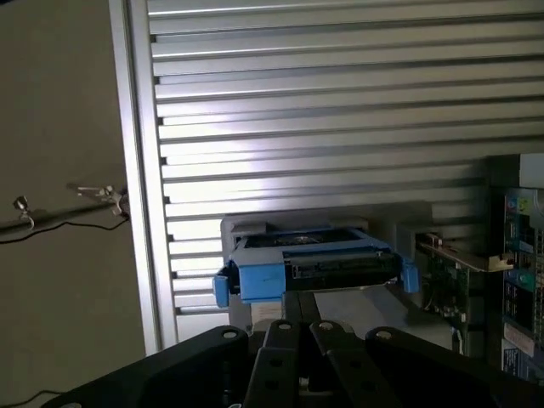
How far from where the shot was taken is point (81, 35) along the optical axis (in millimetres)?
1168

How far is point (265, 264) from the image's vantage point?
0.626 ft

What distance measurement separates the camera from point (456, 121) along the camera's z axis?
1.117 feet

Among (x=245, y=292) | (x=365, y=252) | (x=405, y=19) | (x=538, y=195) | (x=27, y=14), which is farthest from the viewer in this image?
(x=27, y=14)

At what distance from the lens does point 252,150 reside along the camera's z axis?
34.3cm

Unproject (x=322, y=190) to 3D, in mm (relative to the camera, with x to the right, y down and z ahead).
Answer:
(53, -17, 347)

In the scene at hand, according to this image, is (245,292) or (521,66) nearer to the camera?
(245,292)

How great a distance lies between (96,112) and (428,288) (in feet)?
4.080

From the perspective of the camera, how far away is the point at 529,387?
7.7cm

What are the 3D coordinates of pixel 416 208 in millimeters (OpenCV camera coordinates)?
(150, 1, 348)

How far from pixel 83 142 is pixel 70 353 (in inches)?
31.69

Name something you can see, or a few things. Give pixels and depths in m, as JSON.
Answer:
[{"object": "disk", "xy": [314, 268], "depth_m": 0.196}]

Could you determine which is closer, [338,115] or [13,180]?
[338,115]

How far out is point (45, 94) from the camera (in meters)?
1.193

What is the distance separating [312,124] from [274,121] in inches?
1.53

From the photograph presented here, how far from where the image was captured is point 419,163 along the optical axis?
345 mm

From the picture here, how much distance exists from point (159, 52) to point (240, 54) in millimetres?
82

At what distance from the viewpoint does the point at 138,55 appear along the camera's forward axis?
334 millimetres
